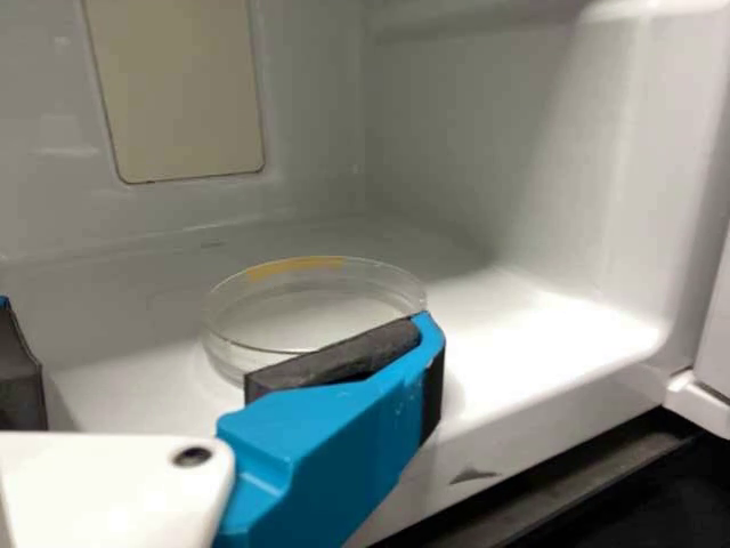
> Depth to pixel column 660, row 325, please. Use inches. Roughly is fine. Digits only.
8
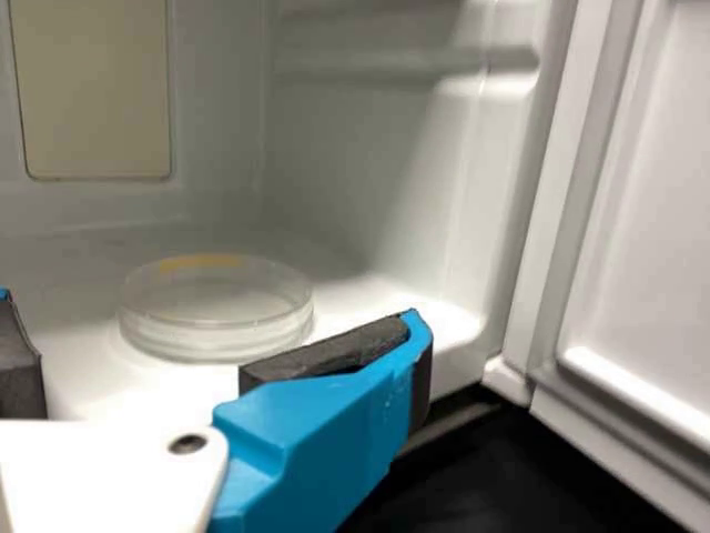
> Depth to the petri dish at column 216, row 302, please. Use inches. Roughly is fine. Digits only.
11
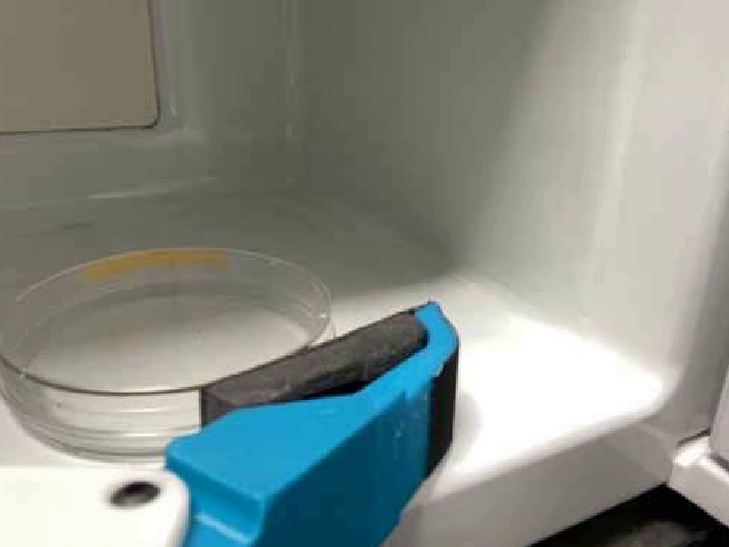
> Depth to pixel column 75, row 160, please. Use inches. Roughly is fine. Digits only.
13
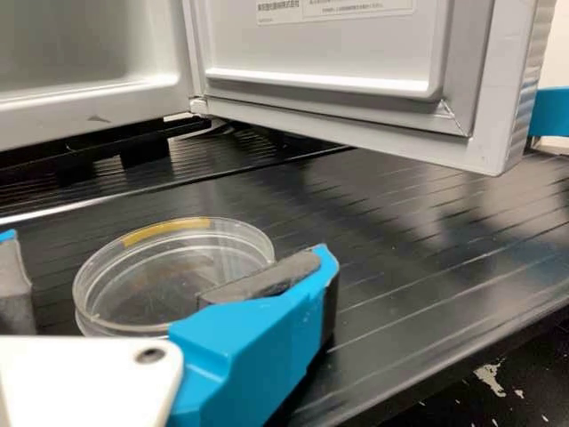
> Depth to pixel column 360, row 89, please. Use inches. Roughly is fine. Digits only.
10
